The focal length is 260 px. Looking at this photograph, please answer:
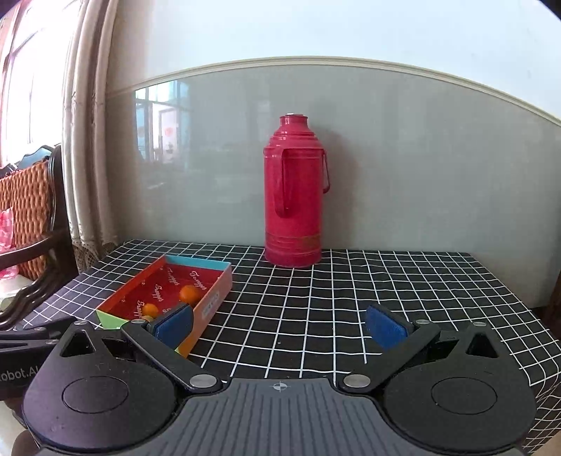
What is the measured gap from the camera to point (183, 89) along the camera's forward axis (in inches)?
25.66

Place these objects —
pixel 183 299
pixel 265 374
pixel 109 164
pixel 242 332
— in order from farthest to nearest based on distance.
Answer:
pixel 109 164
pixel 183 299
pixel 242 332
pixel 265 374

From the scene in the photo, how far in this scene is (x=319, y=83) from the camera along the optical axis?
23.59 inches

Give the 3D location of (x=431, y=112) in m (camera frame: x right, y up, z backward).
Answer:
(0.425, 0.360, -0.569)

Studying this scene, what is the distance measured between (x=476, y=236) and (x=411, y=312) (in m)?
0.47

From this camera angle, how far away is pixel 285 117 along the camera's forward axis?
21.46 inches

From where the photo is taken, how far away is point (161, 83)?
25.71 inches

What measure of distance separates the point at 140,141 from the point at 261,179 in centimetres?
43.2

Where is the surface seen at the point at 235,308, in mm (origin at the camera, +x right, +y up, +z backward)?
(-77, -120, -461)

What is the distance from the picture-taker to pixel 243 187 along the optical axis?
2.370 feet

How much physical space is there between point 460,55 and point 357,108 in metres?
0.42

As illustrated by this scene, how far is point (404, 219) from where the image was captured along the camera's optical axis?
26.78 inches

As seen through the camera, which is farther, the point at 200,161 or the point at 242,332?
the point at 200,161

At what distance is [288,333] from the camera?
0.40m

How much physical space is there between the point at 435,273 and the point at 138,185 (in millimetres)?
922

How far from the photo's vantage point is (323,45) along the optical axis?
1.839ft

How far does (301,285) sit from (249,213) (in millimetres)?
298

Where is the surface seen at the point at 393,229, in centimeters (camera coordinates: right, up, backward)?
(32.9, 3.5, -69.5)

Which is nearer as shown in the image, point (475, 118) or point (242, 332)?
point (242, 332)

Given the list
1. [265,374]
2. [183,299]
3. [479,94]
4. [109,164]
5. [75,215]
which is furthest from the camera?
[109,164]

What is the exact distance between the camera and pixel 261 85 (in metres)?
0.62

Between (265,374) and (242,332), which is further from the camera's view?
(242,332)

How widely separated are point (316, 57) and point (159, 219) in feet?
2.25
